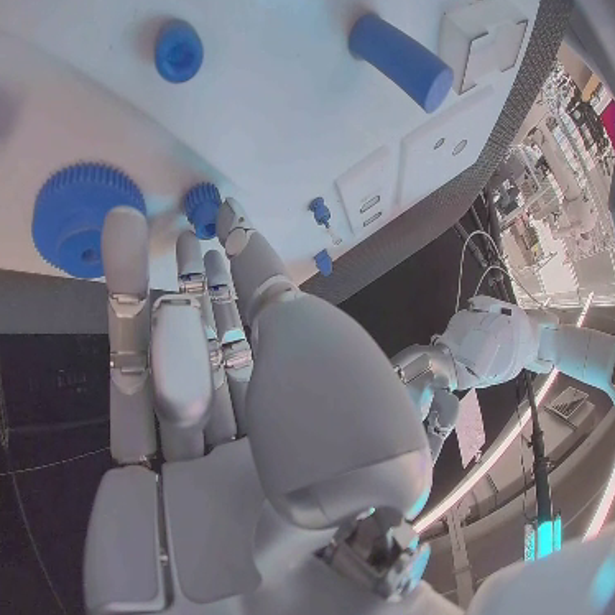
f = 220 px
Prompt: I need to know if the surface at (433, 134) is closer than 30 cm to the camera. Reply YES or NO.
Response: YES

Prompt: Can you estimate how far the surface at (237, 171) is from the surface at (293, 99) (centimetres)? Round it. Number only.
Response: 4

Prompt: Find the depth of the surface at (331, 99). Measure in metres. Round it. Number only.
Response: 0.10

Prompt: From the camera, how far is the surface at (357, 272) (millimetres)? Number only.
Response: 488

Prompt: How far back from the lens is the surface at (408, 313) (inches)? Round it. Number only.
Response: 29

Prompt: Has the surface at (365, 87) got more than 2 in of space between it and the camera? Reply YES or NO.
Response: YES

